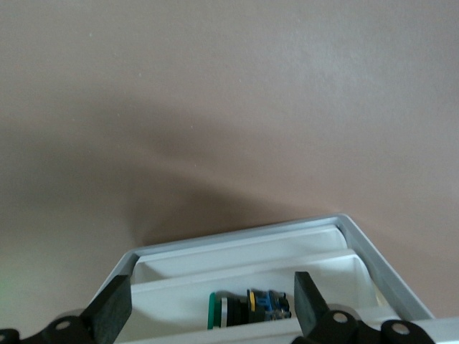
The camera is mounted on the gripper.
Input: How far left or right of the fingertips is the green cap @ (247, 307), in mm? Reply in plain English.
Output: Taken left-right from the claw, the green cap @ (247, 307) is located 25 millimetres to the right.
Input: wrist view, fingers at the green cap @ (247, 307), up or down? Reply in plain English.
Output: To point straight at the green cap @ (247, 307), the robot's hand shifts in its camera picture down.
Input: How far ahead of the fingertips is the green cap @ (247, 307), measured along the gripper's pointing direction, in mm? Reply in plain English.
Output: Along the tool axis, the green cap @ (247, 307) sits beyond the tool tip by 87 millimetres.
